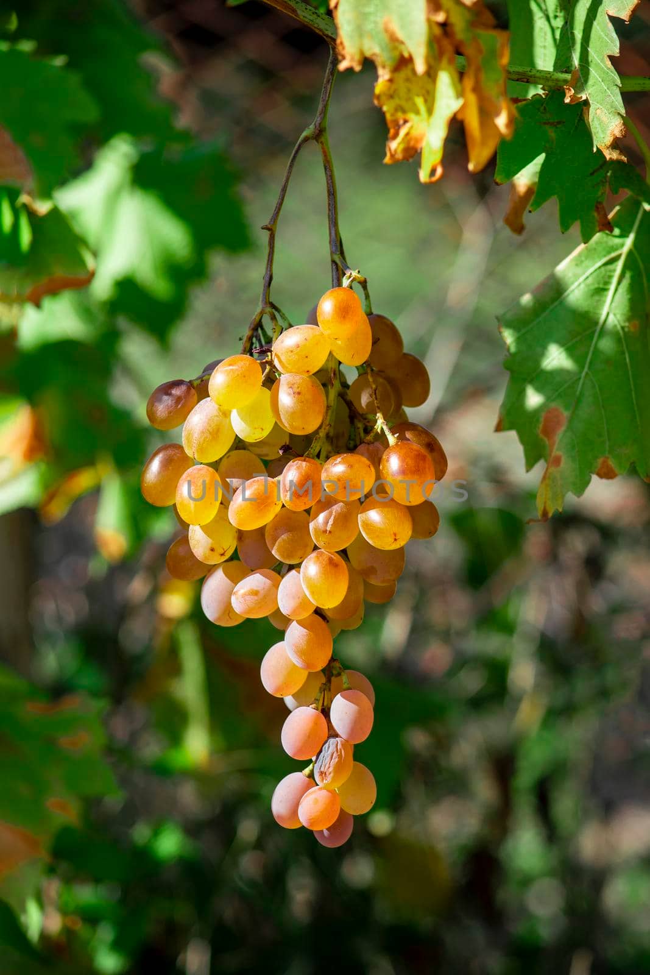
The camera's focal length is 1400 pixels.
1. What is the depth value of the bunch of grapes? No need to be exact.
18 in.
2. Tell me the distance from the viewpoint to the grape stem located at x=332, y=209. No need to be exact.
18 in.
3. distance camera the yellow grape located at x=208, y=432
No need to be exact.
18 in.
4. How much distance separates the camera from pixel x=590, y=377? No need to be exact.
22 in.
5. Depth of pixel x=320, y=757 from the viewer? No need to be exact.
18 in.
